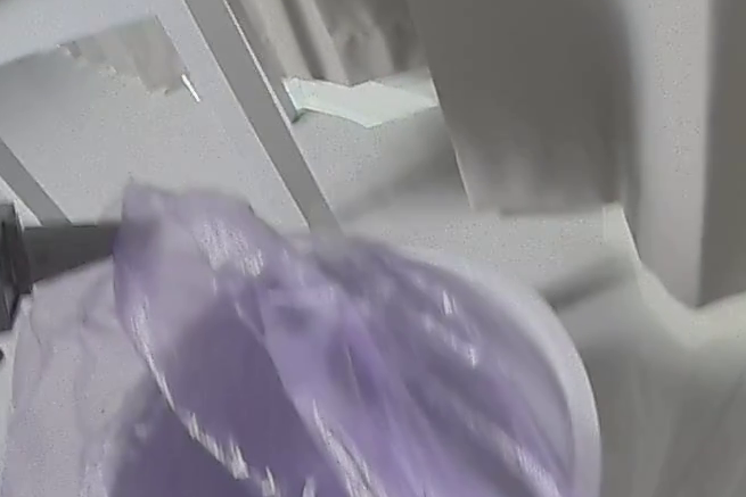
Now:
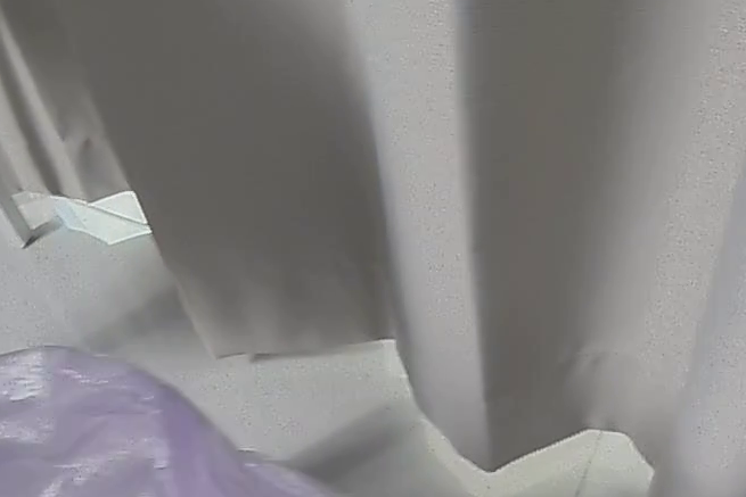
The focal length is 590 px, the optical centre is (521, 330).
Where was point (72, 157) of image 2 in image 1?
[338, 50]
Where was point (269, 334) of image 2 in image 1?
[522, 192]
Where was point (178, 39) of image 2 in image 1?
out of view
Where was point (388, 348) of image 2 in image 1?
[617, 211]
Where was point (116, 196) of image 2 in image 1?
[375, 82]
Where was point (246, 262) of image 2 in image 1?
[514, 133]
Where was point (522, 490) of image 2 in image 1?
[719, 331]
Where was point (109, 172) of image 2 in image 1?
[374, 62]
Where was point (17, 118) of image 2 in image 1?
[288, 20]
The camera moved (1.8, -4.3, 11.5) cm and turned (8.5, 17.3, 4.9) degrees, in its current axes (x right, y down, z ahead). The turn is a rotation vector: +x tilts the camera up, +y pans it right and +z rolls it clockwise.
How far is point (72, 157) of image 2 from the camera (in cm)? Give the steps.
Same point in image 1: (338, 50)
Lens distortion: too large to triangulate
Depth by eye ~ 53.5 cm
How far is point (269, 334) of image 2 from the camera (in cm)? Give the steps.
Same point in image 1: (522, 192)
Lens distortion: too large to triangulate
Depth by eye ~ 43.1 cm
